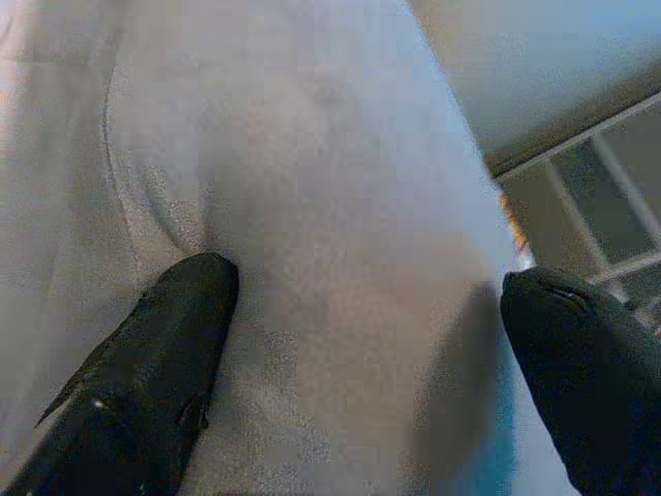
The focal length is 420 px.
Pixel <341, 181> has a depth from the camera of 3.8in.
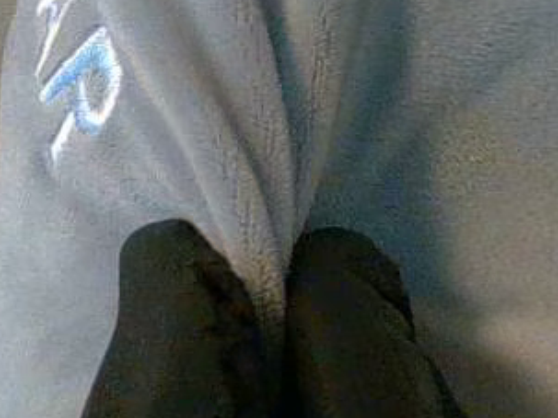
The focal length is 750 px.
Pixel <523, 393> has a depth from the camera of 3.7in.
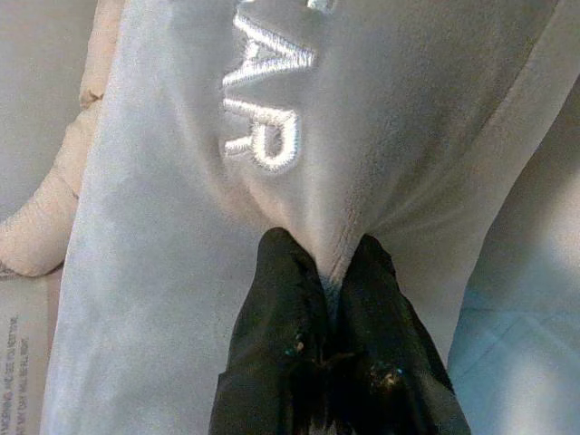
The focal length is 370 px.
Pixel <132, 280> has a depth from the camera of 5.2in.
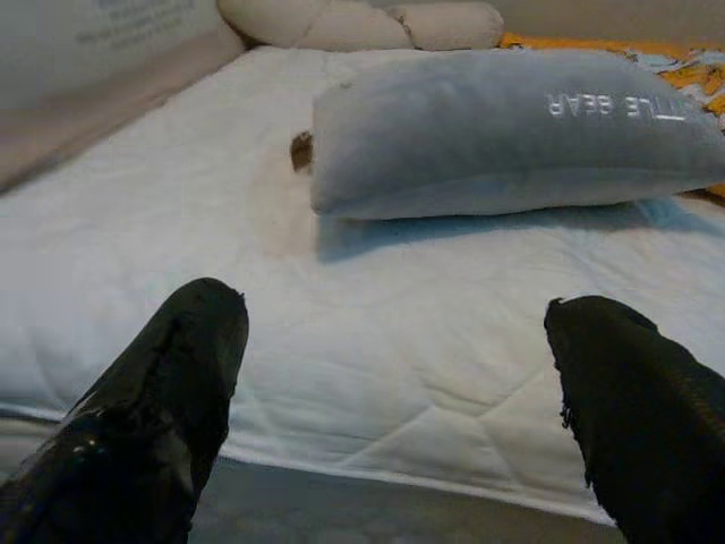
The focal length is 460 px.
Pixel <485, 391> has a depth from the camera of 13.2in.
